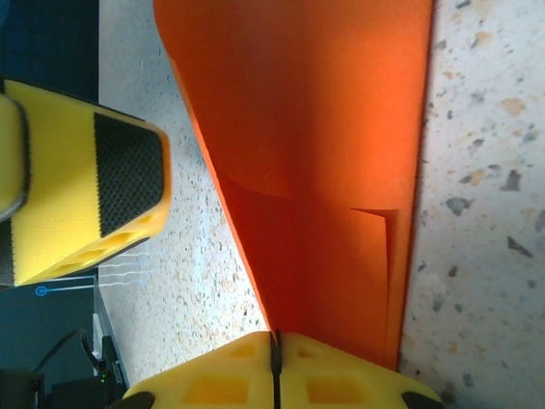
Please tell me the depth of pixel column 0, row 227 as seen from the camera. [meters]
0.10 meters.

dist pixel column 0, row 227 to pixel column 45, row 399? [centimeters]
37 centimeters.

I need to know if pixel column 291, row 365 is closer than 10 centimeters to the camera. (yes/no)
Yes.

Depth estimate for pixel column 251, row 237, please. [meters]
0.09 meters.

